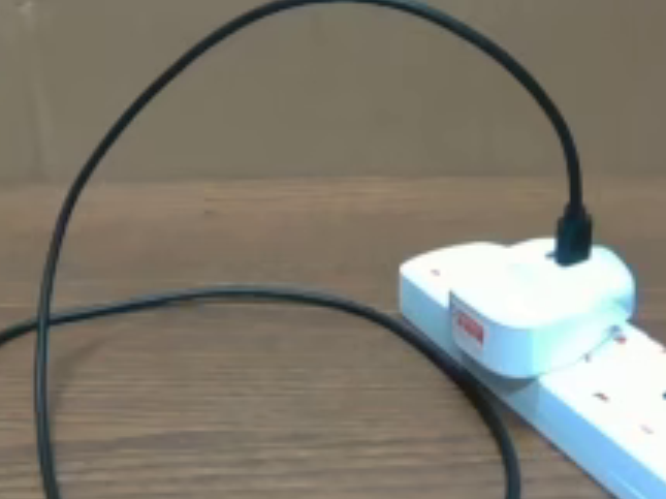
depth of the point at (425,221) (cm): 57.7
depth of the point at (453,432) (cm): 40.8
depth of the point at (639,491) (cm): 36.5
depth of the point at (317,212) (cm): 58.6
